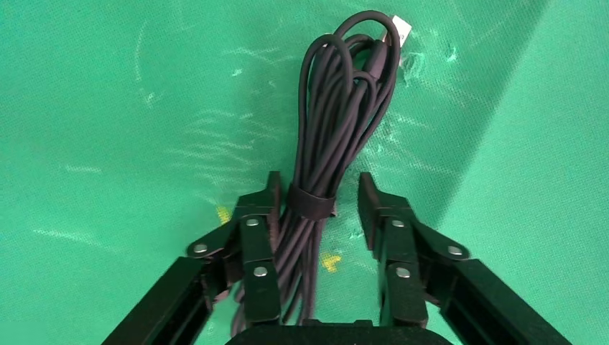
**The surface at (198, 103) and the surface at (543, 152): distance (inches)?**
about 7.2 in

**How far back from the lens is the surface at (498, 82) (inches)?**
about 6.2 in

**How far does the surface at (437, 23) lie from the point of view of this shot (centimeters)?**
about 15.2 cm

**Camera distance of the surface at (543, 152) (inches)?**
about 6.5 in

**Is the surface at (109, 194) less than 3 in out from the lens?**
no

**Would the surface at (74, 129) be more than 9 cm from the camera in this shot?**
yes

